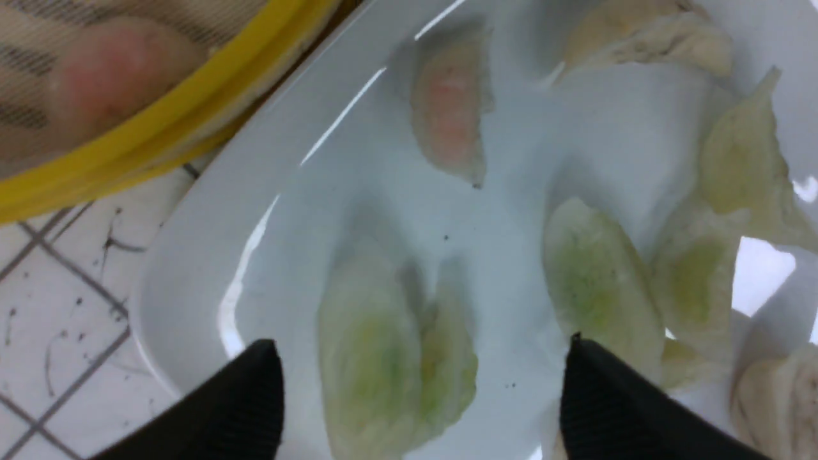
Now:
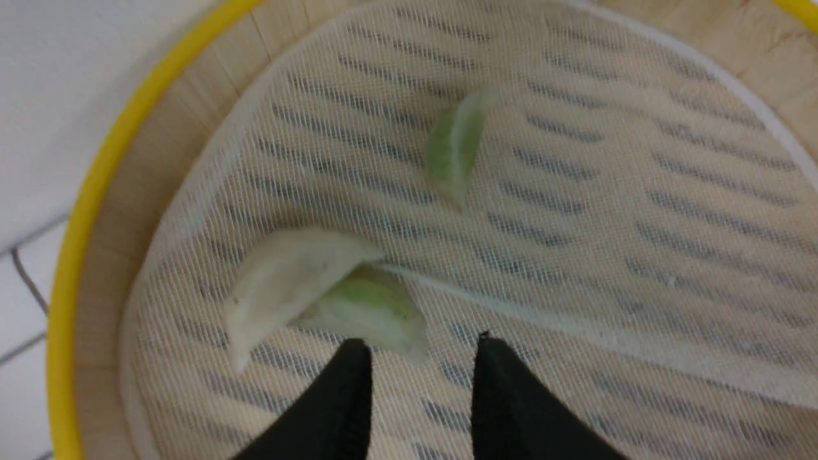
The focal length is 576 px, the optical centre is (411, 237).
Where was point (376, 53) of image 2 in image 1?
out of view
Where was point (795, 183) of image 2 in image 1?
out of view
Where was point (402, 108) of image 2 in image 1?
out of view
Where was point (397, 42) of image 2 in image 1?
out of view
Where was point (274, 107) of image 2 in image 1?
out of view
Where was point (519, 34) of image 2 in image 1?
out of view
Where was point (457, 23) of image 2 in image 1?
out of view
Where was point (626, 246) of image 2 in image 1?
out of view
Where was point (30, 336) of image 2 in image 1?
out of view
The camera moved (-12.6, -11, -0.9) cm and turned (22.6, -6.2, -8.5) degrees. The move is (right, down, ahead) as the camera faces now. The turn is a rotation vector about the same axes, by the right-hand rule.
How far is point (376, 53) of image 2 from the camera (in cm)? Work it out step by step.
Same point in image 1: out of view, so can't triangulate
Depth ≈ 20.3 cm
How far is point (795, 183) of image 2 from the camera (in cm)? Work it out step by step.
Same point in image 1: out of view, so can't triangulate
Depth ≈ 20.0 cm
